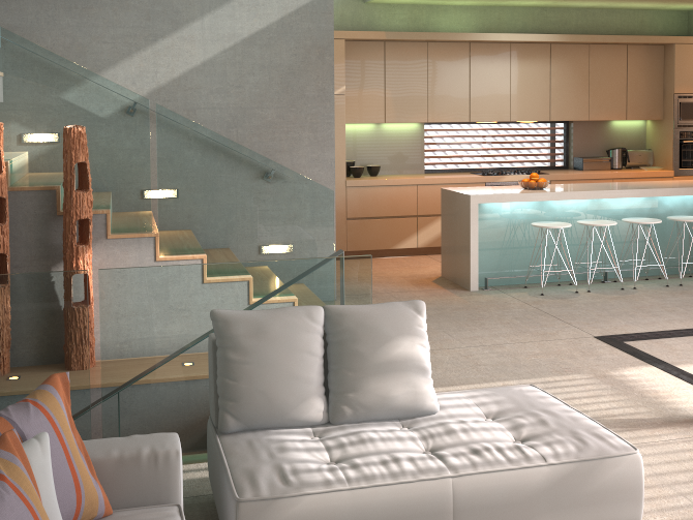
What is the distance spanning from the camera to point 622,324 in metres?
7.26

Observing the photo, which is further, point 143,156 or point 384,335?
point 143,156

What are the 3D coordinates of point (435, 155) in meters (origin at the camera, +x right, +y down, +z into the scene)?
(1.11, -1.29, 11.24)

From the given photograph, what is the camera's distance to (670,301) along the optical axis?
805 centimetres

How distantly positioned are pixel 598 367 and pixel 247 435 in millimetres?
3064

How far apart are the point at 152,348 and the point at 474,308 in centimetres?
395

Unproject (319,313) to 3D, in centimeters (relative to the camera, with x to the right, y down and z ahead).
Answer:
(-12, 23, 400)

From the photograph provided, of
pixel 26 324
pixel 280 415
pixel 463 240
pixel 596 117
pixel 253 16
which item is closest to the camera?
pixel 280 415

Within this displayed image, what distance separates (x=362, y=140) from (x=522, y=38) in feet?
7.34

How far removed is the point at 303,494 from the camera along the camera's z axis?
330cm

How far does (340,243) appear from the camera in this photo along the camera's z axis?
10.3 m

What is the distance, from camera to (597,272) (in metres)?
8.87

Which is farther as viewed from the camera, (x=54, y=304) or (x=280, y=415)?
(x=54, y=304)

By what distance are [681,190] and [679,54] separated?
2.86 meters

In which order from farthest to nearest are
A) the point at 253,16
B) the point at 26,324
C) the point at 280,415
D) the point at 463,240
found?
the point at 463,240 > the point at 253,16 > the point at 26,324 > the point at 280,415

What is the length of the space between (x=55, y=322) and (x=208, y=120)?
3.71m

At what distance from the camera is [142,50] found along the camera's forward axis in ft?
24.7

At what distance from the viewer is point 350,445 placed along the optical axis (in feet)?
12.2

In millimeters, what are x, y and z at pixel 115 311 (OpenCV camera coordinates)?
(-1090, 238, 4404)

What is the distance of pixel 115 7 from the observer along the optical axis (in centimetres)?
742

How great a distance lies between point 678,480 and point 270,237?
3.37 meters

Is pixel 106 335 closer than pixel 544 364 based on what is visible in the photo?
Yes

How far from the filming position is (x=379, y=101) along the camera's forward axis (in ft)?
34.1
